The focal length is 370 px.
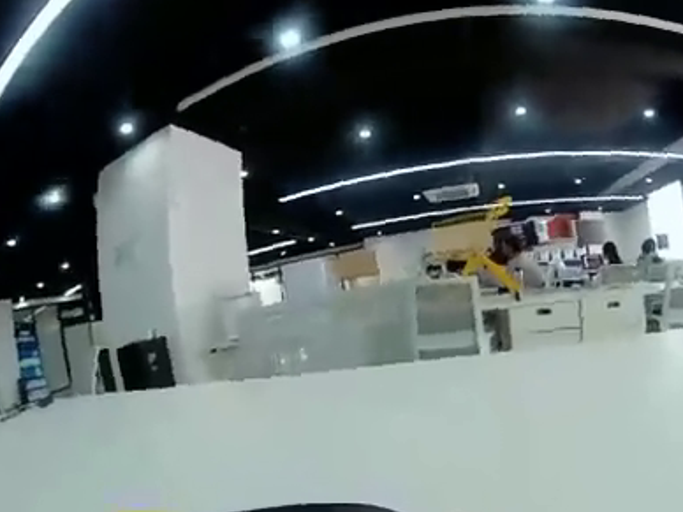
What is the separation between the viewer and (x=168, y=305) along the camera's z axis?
8.501 feet

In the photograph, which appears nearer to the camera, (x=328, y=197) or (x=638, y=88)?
(x=638, y=88)

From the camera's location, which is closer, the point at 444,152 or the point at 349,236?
the point at 444,152

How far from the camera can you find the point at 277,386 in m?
0.706

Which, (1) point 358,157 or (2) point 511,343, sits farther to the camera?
(1) point 358,157

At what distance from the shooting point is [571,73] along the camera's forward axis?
9.287ft

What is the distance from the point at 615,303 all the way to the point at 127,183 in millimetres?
3693

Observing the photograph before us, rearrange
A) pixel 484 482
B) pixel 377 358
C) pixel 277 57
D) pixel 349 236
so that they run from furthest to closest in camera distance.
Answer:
1. pixel 349 236
2. pixel 277 57
3. pixel 377 358
4. pixel 484 482

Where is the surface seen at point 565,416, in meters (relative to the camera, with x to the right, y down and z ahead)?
(0.221, 0.152, 0.293)

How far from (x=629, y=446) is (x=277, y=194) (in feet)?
18.547

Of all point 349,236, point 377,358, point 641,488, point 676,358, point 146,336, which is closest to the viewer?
point 641,488

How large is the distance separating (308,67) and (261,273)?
3.214 m

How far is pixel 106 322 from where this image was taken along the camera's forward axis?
9.422 ft

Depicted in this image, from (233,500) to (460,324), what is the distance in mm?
1818

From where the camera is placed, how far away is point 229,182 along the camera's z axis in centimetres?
346.9

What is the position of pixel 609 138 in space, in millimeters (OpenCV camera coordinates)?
(3501, -1899, 4020)

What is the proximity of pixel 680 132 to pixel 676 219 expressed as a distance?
5.628 ft

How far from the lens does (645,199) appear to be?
4.612 meters

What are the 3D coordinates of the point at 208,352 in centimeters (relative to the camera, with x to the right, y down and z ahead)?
(-107.6, 70.4, 276.0)

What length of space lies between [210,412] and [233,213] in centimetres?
306.6

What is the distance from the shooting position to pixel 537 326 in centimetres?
179.2

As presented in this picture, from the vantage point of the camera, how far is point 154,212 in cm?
269.7

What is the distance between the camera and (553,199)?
200.71 inches
